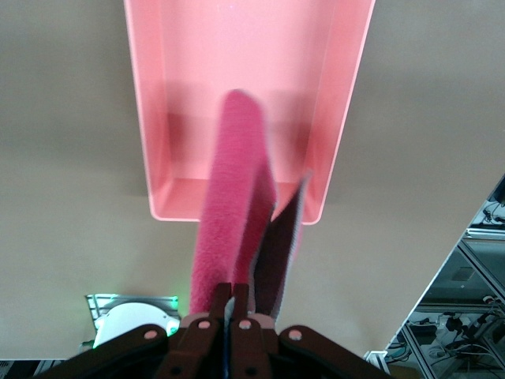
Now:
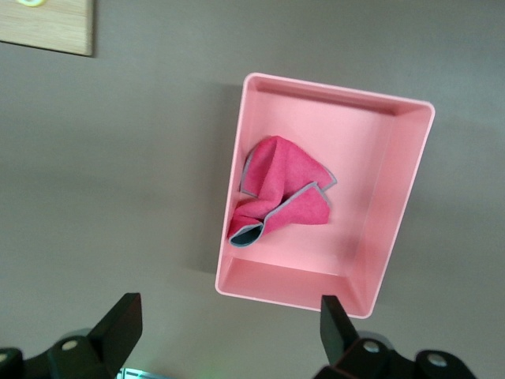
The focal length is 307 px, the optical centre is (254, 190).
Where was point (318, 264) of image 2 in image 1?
hidden
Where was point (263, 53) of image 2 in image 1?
out of view
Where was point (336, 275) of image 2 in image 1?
[287, 180]
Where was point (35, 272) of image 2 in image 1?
out of view
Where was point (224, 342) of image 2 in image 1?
[185, 257]
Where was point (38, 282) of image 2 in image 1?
out of view
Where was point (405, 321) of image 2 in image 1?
[359, 214]
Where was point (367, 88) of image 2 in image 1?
out of view
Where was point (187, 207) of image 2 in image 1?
[106, 128]
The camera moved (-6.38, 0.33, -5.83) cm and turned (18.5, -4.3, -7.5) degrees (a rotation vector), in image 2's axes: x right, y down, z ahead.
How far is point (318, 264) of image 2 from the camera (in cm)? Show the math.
In image 1: hidden, so can't triangulate
Depth ≈ 55.0 cm
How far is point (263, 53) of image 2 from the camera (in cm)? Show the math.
In image 1: out of view, so can't triangulate
Depth ≈ 46.2 cm
